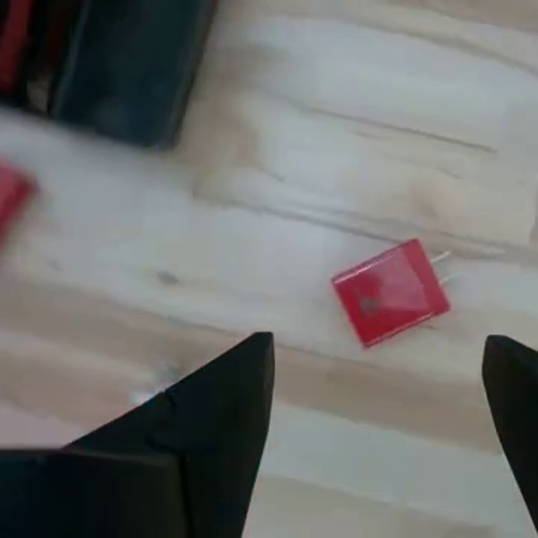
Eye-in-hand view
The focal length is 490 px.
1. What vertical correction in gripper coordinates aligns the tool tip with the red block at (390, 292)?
You'd move 2.0in down.
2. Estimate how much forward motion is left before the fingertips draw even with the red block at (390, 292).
6.2in forward.
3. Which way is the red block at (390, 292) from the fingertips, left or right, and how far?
Should be 0.8in right.
